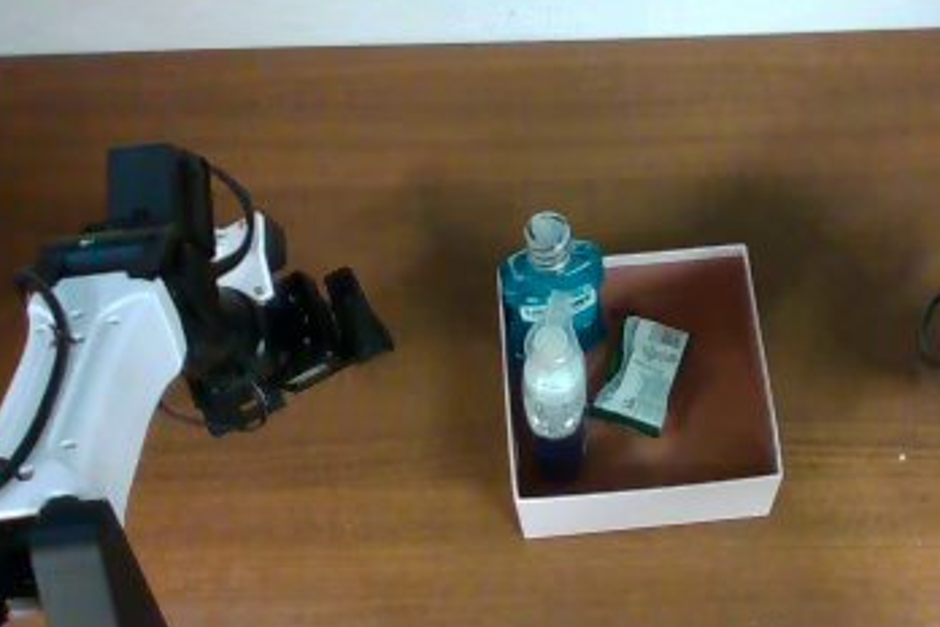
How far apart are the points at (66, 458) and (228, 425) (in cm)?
34.1
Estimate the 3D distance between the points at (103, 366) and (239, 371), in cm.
21.3
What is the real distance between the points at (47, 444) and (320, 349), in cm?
29.1
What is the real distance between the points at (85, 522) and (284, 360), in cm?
34.3
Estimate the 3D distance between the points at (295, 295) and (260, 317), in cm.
3.7
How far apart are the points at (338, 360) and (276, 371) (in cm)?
4.0
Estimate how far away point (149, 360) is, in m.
0.600
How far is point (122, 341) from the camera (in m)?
0.577
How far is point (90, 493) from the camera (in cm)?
49.2
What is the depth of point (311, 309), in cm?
80.1
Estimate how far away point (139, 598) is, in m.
0.493
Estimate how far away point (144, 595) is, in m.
0.499
